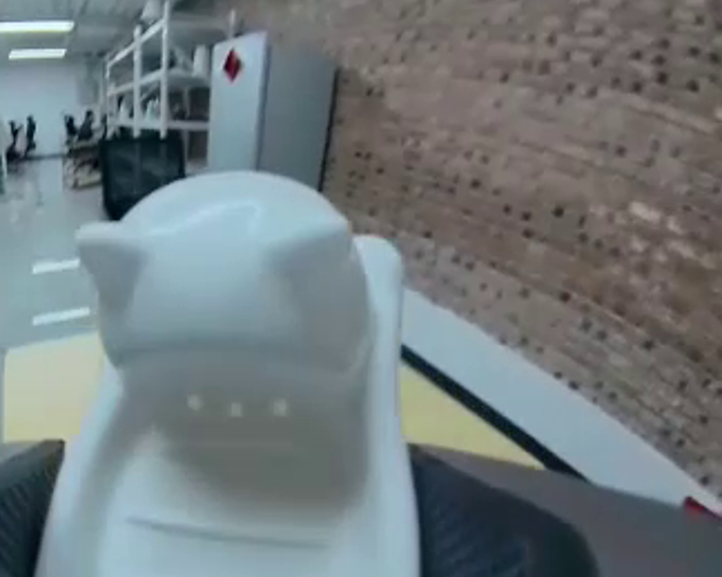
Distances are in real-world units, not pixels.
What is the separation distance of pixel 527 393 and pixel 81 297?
2.283 metres

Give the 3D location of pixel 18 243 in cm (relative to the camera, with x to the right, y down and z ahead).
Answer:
(-246.4, -34.3, 159.2)

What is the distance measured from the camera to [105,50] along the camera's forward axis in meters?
3.512

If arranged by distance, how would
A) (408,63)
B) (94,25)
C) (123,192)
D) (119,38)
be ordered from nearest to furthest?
(123,192) → (408,63) → (94,25) → (119,38)

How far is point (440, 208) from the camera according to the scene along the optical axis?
161.7 centimetres

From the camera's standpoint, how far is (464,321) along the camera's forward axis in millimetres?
1651

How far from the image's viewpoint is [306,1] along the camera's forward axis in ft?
5.699

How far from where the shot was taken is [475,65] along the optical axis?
4.385ft

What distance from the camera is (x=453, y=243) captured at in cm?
161.3

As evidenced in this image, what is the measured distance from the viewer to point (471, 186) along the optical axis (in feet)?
4.923

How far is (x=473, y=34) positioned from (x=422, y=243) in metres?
0.964

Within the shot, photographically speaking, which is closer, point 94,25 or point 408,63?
point 408,63

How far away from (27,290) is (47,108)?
14.808 ft

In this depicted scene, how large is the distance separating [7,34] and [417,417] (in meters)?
6.650

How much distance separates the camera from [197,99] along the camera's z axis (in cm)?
277.1

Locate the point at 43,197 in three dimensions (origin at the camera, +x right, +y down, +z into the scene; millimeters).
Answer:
(-3428, -1074, 2513)

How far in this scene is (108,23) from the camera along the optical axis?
2986mm

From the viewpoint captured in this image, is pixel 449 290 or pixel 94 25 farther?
pixel 94 25

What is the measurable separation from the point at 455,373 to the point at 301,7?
7.587 feet

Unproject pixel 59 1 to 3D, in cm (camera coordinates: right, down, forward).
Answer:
(-327.6, -368.9, 215.7)

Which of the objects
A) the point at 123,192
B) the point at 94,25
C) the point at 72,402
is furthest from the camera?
the point at 94,25

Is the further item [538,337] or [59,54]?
[59,54]

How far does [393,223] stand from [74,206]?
10.379ft
